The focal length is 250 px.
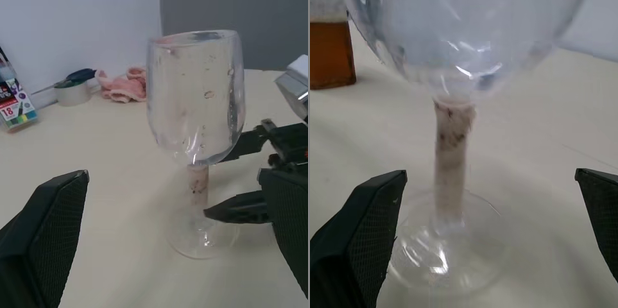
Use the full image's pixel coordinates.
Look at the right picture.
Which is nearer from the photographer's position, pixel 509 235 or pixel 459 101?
pixel 459 101

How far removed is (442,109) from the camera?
93 mm

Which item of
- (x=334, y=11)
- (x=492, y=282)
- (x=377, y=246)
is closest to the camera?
(x=377, y=246)

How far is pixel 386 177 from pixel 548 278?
0.319ft

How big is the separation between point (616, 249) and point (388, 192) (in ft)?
0.23

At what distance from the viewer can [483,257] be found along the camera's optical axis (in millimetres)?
139

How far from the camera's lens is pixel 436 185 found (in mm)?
125

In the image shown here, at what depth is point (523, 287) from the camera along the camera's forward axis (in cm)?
12.6

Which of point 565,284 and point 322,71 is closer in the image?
point 565,284

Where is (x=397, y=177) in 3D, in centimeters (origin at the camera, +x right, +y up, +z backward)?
(-2.4, -0.9, -9.1)

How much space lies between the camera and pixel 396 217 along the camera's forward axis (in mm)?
89

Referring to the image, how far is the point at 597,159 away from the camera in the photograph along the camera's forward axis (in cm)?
23.3

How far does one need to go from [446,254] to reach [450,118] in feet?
0.27

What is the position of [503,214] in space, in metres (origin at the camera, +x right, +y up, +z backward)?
(0.025, -0.038, -0.161)

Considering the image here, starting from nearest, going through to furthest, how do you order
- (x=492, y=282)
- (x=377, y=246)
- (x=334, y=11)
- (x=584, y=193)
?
1. (x=377, y=246)
2. (x=584, y=193)
3. (x=492, y=282)
4. (x=334, y=11)

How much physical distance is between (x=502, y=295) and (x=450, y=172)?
0.219 feet

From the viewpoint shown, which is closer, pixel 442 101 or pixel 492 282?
pixel 442 101

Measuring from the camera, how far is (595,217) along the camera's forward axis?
3.42 inches

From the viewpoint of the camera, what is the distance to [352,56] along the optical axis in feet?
1.04

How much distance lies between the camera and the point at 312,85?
304mm

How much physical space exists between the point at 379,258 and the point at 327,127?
7.96 inches

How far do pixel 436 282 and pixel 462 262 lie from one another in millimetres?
17

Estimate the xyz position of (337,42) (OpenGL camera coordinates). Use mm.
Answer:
(-149, 132, -297)
